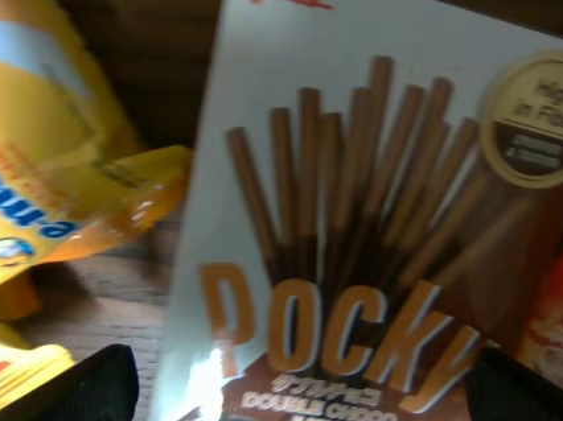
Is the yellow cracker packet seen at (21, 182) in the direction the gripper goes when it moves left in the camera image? yes
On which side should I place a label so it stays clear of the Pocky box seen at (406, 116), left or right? left
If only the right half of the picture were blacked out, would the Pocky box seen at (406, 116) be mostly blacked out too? yes
